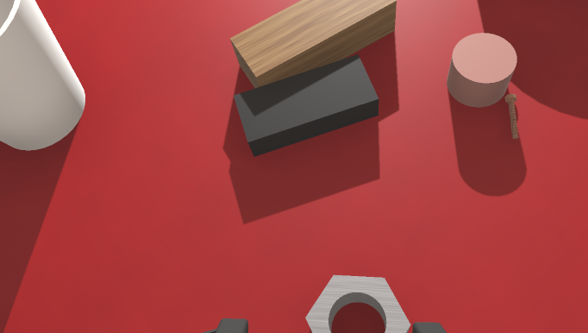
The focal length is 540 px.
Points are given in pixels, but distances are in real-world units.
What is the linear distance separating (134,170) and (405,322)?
0.17m

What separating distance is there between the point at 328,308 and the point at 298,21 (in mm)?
156

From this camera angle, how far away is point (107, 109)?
0.32 meters

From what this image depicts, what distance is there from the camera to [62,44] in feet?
1.14

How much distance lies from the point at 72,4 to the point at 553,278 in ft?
1.09

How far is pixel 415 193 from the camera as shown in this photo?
27.4 centimetres

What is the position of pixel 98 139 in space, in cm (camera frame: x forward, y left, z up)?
(31.3, 11.3, 1.6)

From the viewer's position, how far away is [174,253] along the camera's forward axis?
0.28 metres

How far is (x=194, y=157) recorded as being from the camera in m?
0.30

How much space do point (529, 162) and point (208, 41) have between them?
197 mm

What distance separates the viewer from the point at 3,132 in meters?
0.29

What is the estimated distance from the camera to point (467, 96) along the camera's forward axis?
0.933ft

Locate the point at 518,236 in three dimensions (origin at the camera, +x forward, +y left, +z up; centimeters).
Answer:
(25.8, -10.6, -3.3)

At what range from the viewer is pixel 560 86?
290mm
